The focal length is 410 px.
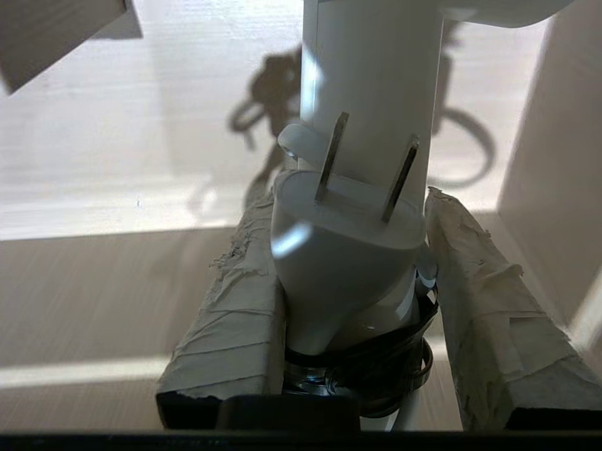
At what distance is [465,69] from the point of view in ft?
0.828

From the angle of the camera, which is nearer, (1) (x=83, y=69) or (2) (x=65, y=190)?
(1) (x=83, y=69)

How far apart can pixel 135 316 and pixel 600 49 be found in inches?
12.45

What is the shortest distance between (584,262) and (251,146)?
0.744 ft

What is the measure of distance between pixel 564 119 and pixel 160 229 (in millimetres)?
301

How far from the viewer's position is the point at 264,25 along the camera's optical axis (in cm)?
24.3

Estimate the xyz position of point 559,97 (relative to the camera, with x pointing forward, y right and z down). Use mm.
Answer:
(232, 155, -77)

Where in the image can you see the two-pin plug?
(350, 251)

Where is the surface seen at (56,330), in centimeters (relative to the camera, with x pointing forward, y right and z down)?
(27.4, -16.1, 6.9)

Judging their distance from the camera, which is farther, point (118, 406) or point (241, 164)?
point (241, 164)

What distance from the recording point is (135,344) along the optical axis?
262 mm

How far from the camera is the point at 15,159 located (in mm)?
303

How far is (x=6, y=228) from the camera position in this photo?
34.1 centimetres

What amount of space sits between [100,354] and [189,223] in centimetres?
12.0

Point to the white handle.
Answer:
[372, 81]

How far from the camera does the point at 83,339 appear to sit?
0.267 meters

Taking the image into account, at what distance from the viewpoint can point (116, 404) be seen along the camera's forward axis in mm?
246

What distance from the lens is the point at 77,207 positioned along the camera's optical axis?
1.081 feet
